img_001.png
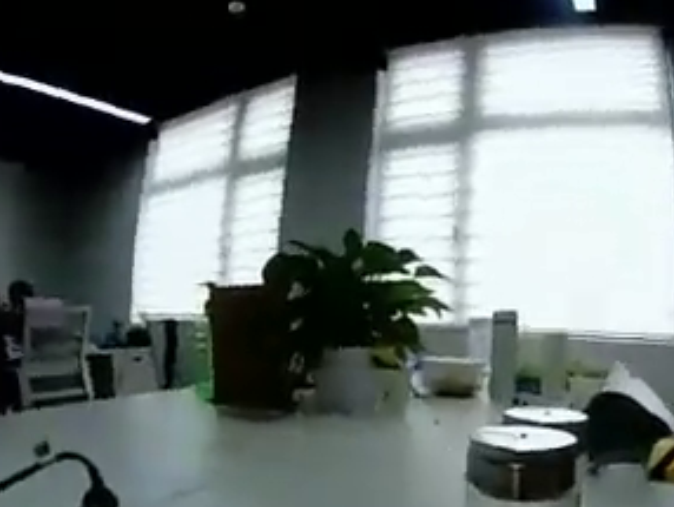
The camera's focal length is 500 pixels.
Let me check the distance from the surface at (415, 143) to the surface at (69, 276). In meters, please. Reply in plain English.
It's about 3.76 m.
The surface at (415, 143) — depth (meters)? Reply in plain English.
I'd estimate 2.91 m.
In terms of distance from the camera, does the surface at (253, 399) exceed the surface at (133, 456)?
yep
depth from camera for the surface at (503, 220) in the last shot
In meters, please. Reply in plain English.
2.54 m from the camera.
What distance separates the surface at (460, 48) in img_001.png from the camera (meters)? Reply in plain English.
The surface at (460, 48) in img_001.png sits about 2.86 m away.
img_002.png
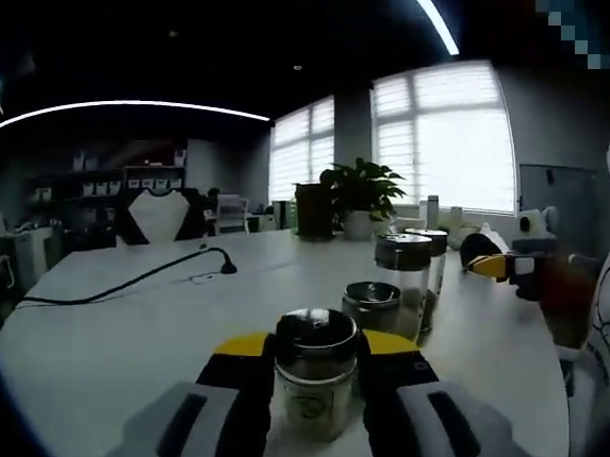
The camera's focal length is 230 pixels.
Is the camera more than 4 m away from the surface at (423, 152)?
nope
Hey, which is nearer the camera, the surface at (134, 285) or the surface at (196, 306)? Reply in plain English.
The surface at (196, 306) is closest.
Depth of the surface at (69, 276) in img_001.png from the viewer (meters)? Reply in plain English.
Looks like 4.64 m.
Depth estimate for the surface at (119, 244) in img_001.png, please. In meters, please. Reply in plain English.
4.30 m or so.
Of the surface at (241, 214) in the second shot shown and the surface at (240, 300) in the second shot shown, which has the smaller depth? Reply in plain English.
I'd say the surface at (240, 300) in the second shot shown.
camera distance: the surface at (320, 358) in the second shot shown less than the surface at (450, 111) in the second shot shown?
yep
